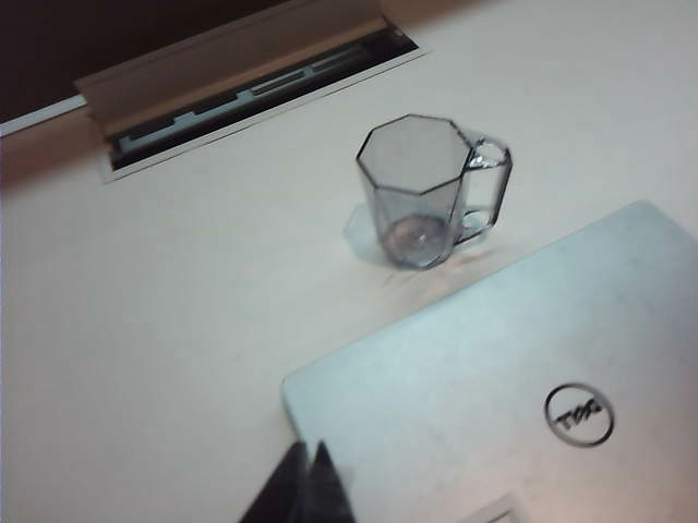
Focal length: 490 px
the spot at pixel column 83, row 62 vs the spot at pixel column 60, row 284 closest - The spot at pixel column 60, row 284
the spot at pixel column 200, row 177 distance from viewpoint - 51.5 centimeters
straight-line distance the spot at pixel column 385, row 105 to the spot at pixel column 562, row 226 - 23.5 centimeters
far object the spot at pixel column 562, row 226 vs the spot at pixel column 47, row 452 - The spot at pixel column 562, row 226
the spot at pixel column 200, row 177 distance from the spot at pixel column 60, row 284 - 16.5 centimeters
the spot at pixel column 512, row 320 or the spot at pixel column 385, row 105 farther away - The spot at pixel column 385, row 105
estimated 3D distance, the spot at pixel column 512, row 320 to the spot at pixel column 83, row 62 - 54.9 centimeters
